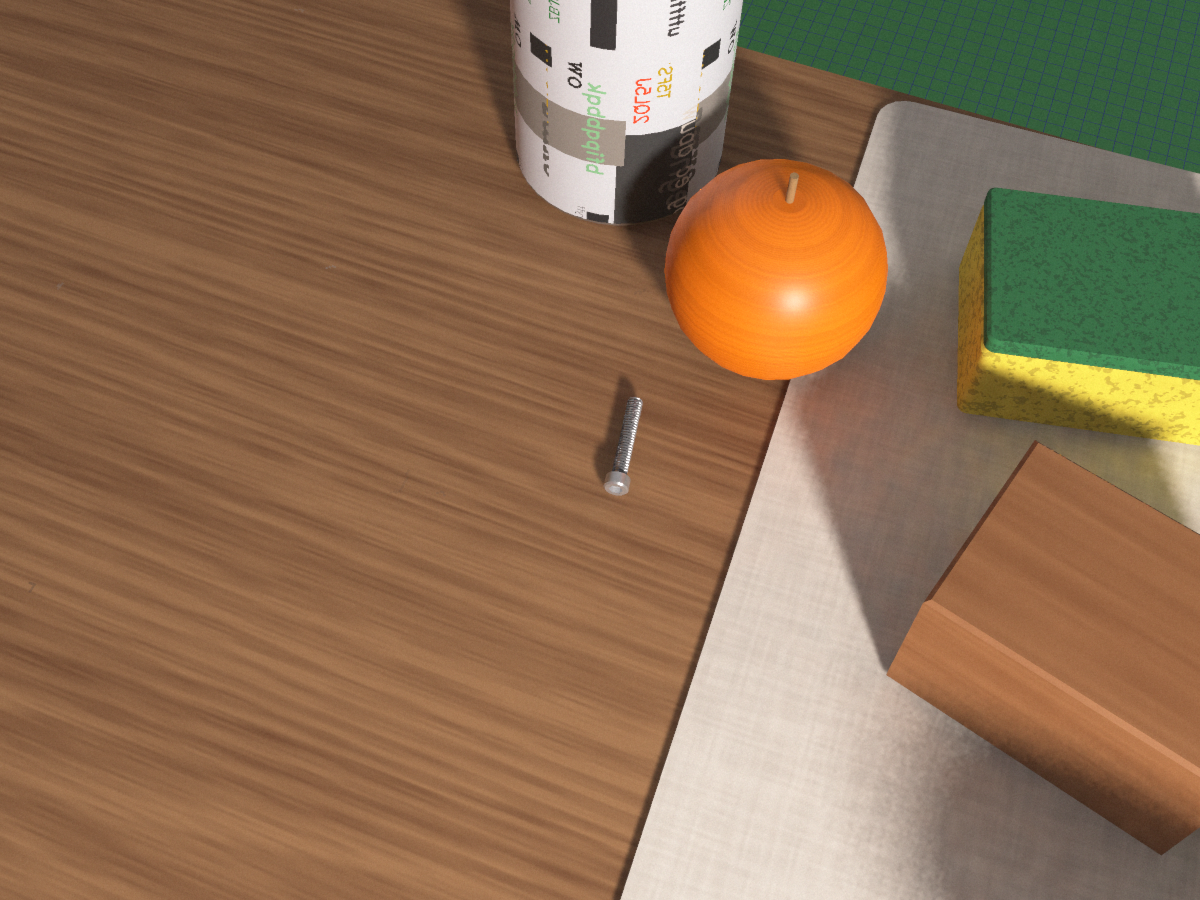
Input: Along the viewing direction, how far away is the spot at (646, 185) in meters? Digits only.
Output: 0.453
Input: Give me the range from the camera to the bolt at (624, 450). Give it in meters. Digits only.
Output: 0.418
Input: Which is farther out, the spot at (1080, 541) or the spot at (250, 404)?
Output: spot at (250, 404)
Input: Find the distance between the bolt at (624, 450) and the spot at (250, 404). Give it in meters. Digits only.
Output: 0.120
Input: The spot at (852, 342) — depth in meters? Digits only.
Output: 0.409
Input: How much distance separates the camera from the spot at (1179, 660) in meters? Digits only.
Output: 0.335
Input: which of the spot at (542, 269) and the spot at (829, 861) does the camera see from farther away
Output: spot at (542, 269)
